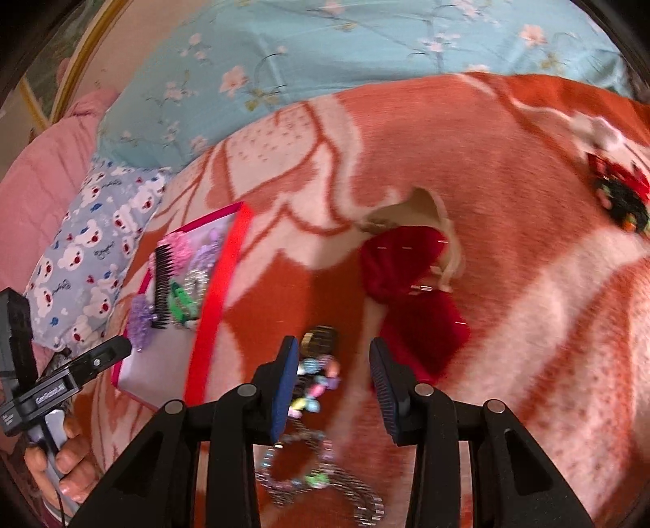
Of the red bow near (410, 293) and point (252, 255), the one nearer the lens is the red bow near (410, 293).
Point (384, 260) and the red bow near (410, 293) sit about 1.4 inches from each other.
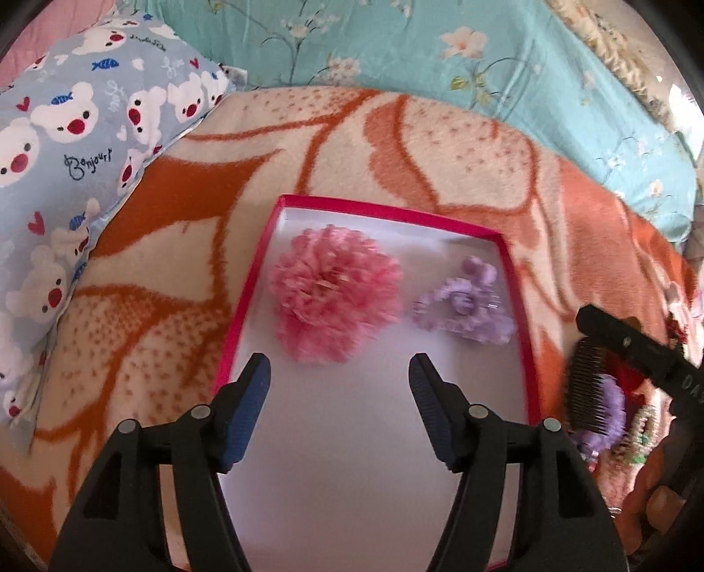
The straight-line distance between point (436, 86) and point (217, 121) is 12.2 inches.
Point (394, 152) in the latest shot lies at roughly 11.2 inches from the camera.
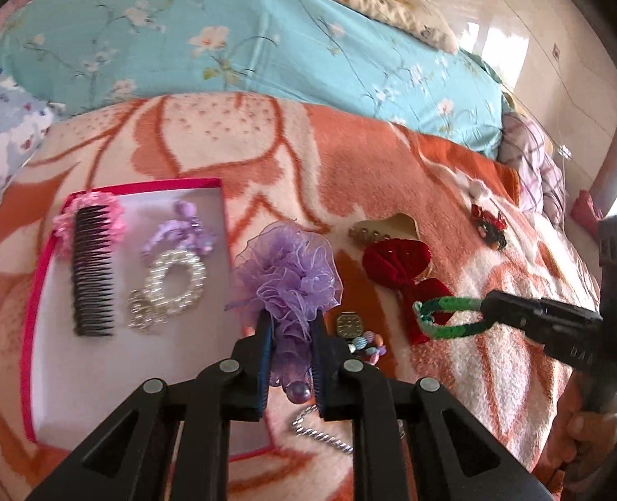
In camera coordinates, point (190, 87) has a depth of 13.5 inches.
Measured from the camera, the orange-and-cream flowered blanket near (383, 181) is 15.9 inches away.
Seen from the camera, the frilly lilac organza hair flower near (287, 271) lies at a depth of 4.7 inches.
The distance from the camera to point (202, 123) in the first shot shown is 16.2 inches.
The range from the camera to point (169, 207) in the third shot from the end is 19.2 inches.
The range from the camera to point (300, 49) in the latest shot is 13.7 inches.
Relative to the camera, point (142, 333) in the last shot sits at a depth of 6.8 inches.
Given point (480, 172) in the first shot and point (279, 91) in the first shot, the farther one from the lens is point (279, 91) in the first shot.
